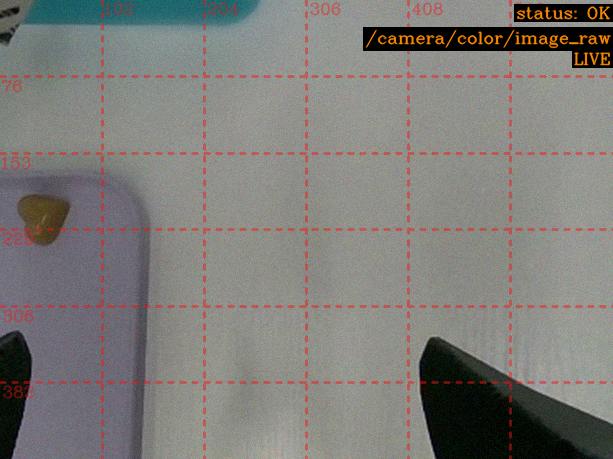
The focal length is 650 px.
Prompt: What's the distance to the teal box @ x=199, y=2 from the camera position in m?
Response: Maybe 0.349 m.

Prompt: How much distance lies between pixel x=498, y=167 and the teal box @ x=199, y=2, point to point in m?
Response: Roughly 0.179 m in a straight line.

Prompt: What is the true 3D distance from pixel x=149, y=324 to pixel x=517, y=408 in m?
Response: roughly 0.263 m

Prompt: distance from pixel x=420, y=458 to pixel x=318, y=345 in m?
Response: Roughly 0.074 m in a straight line.

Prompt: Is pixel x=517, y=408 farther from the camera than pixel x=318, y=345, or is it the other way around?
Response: My answer is pixel x=318, y=345.

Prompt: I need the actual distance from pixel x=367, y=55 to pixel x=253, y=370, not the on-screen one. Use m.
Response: They're about 0.180 m apart.

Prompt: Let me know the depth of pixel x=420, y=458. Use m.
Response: Around 0.316 m.

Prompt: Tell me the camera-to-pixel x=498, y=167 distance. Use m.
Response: The depth is 0.344 m.

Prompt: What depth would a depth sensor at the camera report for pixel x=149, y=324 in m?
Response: Maybe 0.338 m.

